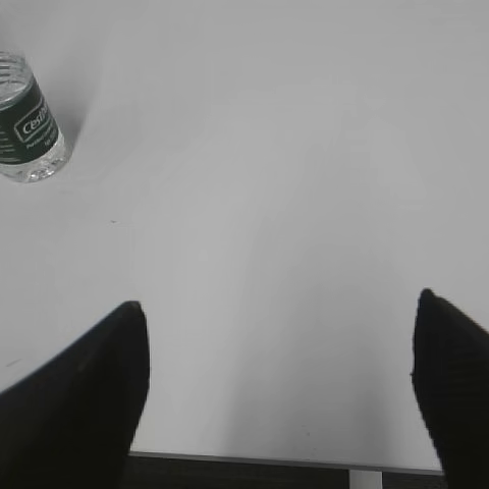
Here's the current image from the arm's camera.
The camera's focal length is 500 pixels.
The green label located at <14, 134> sits on which side of the fingers, left or right? Answer: left
The bottle located at <3, 107> sits on which side of the fingers, left or right? Answer: left
Please estimate how far the green label located at <14, 134> lies ahead of the gripper tips along its pointing axis. Roughly is fine. Spell it out. Answer: twenty-six centimetres
